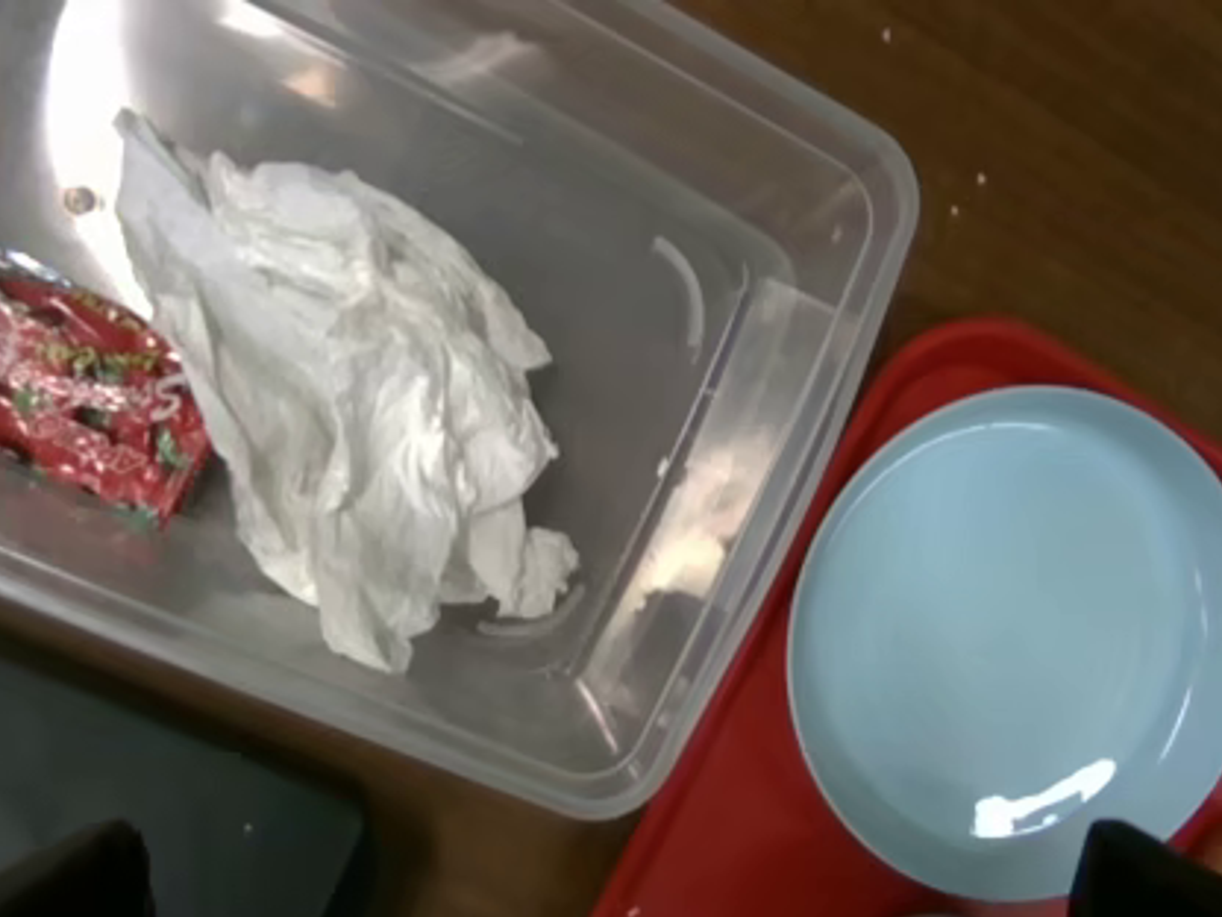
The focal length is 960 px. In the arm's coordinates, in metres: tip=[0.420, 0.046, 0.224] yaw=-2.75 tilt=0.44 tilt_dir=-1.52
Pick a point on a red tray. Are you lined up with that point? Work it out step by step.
Red tray: pixel (744, 894)
Going straight down, the gripper lands at: (512, 612)
Error right in the image: about 0.086 m
Error up in the image: about -0.109 m
Image right, in the arm's axes = (cos(yaw), sin(yaw)) = (cos(-2.75), sin(-2.75)) = (-0.924, -0.382)
Image up, in the arm's axes = (-sin(yaw), cos(yaw)) = (0.382, -0.924)
Move = error right * image right + error up * image up = 0.086 * (-0.924, -0.382) + (-0.109) * (0.382, -0.924) = (-0.121, 0.068) m
Goal = tip + move = (0.420, 0.046) + (-0.121, 0.068) = (0.299, 0.114) m
Distance to move = sqrt((-0.121)^2 + 0.068^2) = 0.139 m
Lined up (within 0.02 m)? 0.139 >= 0.02, so no
